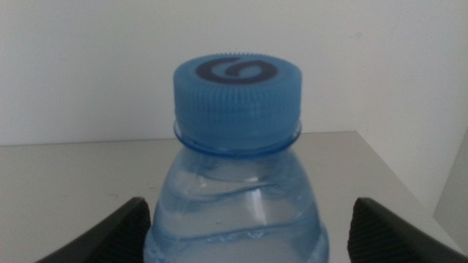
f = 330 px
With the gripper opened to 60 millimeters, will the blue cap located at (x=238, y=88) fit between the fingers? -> No
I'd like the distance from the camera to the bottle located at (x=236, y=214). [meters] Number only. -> 0.268
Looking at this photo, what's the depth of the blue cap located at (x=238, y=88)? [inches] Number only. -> 13.8
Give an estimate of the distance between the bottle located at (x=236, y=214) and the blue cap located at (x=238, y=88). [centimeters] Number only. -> 13.9
